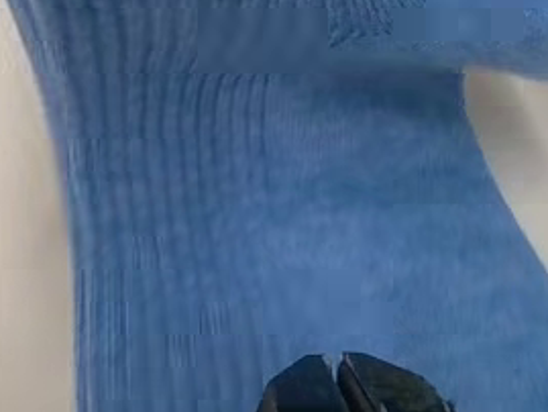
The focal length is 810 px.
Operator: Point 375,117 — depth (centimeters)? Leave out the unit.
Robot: 13.6
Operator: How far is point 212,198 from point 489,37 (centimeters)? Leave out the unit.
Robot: 4.9
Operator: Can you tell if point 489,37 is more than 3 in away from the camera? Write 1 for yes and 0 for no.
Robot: 1
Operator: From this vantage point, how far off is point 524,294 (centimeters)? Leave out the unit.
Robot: 12.5
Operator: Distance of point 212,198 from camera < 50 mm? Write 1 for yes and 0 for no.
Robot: 0
